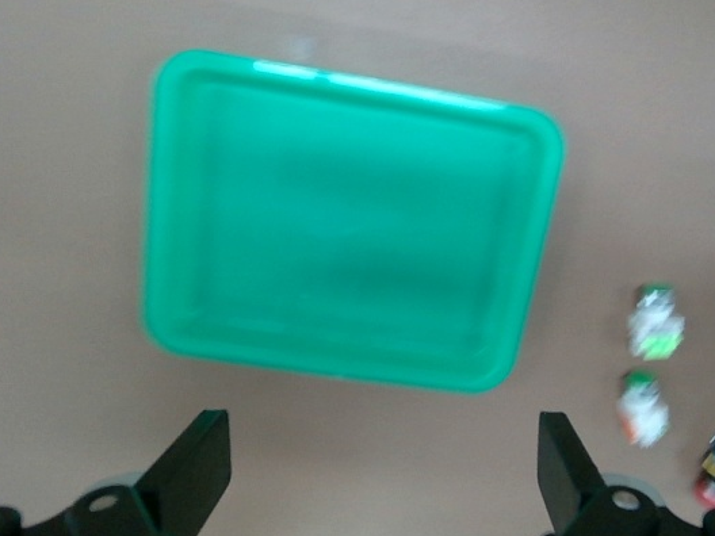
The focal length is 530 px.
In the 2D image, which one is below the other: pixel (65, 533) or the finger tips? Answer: Pixel (65, 533)
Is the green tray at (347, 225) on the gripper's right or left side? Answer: left
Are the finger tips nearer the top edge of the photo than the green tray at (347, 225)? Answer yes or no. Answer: No
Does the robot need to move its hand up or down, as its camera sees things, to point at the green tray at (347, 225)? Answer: up
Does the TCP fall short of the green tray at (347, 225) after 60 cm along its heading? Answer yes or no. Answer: No
